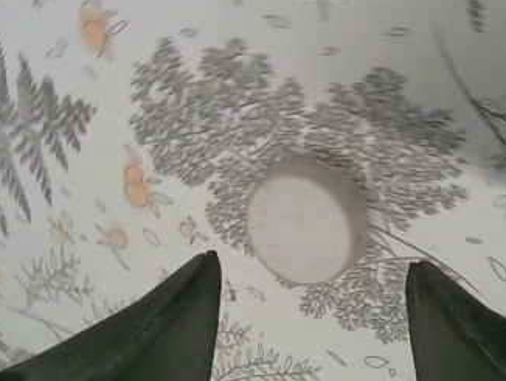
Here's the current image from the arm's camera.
**Question:** Is the pointing axis of your fingers within 1.1cm of the white cap? Answer yes or no.
**Answer:** no

**Question:** Tell me the distance from the viewpoint to the white cap. (Unit: cm) Reply in plain English.
**Answer:** Roughly 19.5cm from the viewpoint.

